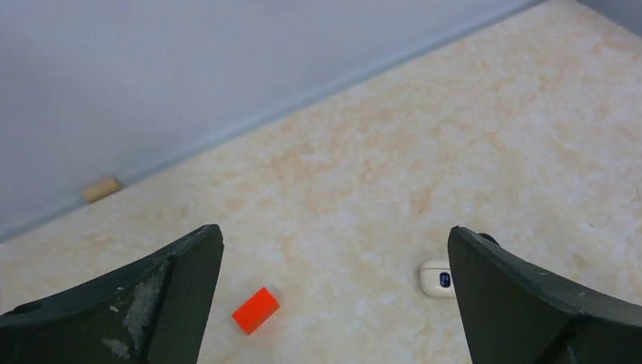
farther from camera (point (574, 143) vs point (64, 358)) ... point (574, 143)
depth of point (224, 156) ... 63.0 cm
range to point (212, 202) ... 58.3 cm
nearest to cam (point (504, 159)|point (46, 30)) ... point (46, 30)
